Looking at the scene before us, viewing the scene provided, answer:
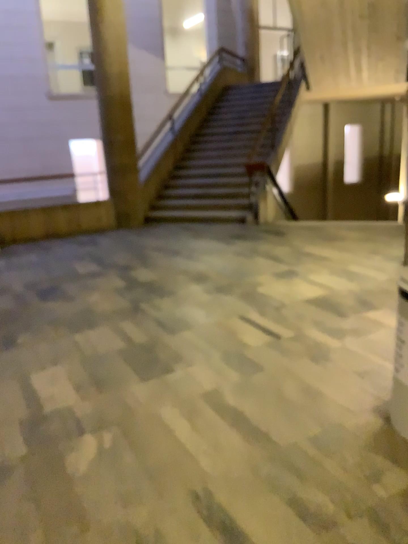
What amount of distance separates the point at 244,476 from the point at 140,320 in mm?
1857

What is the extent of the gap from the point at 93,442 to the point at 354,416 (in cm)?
125

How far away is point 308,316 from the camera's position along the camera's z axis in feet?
11.4

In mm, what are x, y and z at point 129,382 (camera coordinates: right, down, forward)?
(-426, 676, 2680)

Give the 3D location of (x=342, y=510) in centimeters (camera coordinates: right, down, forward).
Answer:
(51, 90, 170)

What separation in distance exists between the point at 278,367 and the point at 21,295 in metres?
2.68

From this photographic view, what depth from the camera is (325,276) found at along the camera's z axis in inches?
174

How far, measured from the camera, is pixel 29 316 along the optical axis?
3787 millimetres

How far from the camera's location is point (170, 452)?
2.06 m

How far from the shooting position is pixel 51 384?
106 inches

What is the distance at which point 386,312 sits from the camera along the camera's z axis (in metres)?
3.48

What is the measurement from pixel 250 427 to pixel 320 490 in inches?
19.3

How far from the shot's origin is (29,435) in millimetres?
2229

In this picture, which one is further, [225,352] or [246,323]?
[246,323]

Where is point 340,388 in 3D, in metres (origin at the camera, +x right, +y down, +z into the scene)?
(0.74, 0.66, 2.49)

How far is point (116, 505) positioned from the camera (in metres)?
1.76

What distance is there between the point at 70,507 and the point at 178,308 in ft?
6.98

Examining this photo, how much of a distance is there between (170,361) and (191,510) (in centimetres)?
123

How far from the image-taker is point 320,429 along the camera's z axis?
216cm
